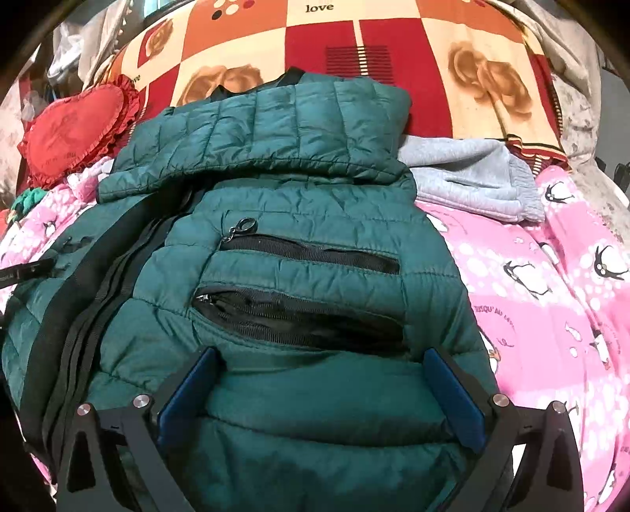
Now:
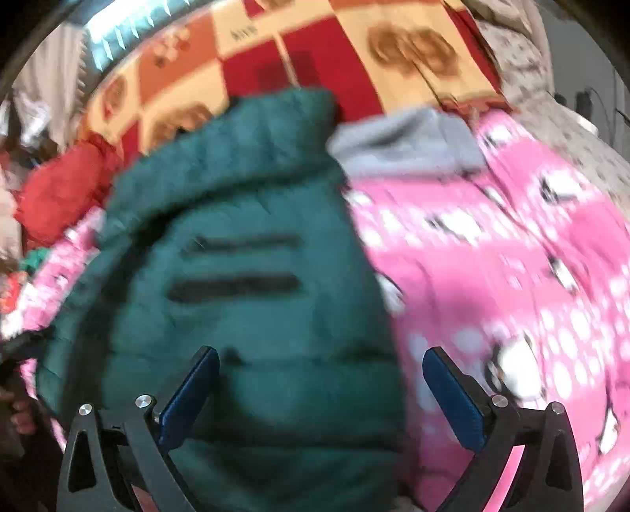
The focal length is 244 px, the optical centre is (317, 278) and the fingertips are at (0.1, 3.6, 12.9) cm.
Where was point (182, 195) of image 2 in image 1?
[219, 162]
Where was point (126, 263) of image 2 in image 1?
[138, 225]
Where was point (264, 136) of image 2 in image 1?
[334, 120]
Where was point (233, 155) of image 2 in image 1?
[293, 131]
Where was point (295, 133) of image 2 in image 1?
[373, 128]
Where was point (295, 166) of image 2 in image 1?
[370, 165]
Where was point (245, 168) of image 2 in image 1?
[307, 149]
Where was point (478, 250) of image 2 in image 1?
[546, 311]
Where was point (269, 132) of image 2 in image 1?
[341, 118]
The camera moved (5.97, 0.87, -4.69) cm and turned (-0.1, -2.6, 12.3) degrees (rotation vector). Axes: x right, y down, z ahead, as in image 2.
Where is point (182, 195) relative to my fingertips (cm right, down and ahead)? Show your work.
Match in image 1: (219, 162)
Lens distortion: too large to triangulate
Depth ≈ 25.5 cm
Right of the camera ≈ -16.5 cm
Down from the camera ≈ -10.2 cm
Offset = (right, down, depth) - fingertips = (-16.5, -10.2, 25.5) - (0.1, 3.6, 12.9) = (-16.6, -13.8, 12.6) cm
Would the fingertips close on that exact spot? no
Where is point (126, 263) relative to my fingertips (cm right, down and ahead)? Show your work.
Match in image 1: (138, 225)
Lens distortion: too large to triangulate
Depth ≈ 20.7 cm
Right of the camera ≈ -20.9 cm
Down from the camera ≈ -1.6 cm
Offset = (right, down, depth) - fingertips = (-20.9, -1.6, 20.7) - (0.1, 3.6, 12.9) = (-21.0, -5.2, 7.8) cm
Would the fingertips close on that exact spot? no
